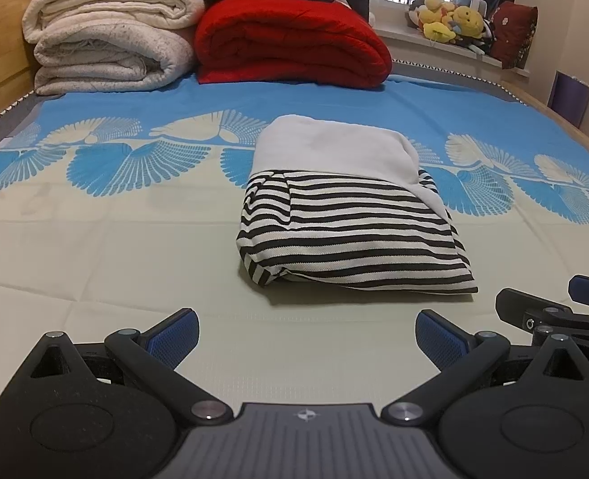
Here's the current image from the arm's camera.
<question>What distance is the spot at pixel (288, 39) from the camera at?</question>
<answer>Somewhere near 780 millimeters.</answer>
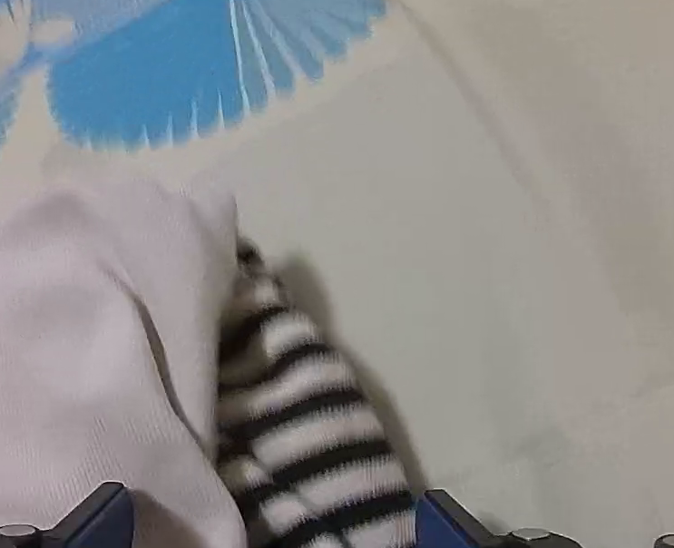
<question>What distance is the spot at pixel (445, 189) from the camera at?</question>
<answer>Somewhere near 249 millimeters.</answer>
